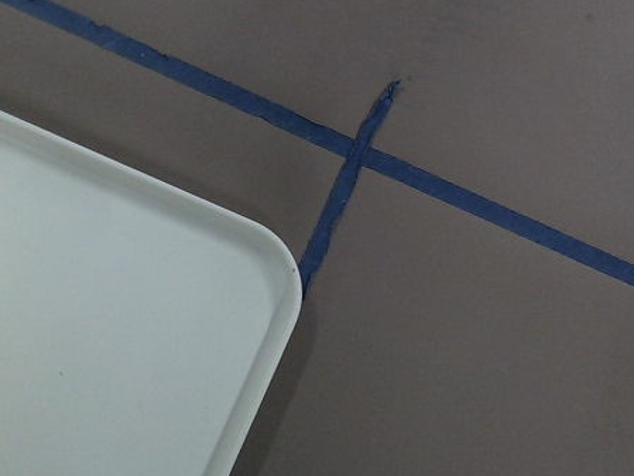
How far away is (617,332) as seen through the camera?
1.015 feet

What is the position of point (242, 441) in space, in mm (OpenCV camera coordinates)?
(-33, 90, 288)

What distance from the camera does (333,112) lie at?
313mm

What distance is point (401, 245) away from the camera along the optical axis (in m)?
0.31

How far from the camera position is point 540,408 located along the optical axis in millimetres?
304

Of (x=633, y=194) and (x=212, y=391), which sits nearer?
(x=212, y=391)

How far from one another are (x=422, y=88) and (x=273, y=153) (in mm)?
78

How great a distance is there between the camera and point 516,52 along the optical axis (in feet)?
1.05

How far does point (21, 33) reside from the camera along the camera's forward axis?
0.31 meters

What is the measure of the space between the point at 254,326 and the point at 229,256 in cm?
3.4

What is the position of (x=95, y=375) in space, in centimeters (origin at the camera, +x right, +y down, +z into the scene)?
(-9.8, 6.1, 29.4)

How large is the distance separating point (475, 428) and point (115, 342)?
0.17m

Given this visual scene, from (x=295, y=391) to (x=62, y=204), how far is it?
13.5 centimetres

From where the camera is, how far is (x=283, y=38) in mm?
316

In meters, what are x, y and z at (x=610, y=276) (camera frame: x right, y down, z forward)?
(0.143, 0.018, 0.312)

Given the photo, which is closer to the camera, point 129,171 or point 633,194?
point 129,171

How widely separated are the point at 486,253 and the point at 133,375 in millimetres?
172

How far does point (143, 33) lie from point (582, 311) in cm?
24.5

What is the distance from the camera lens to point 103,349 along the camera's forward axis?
0.29 metres

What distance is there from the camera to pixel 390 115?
315 millimetres
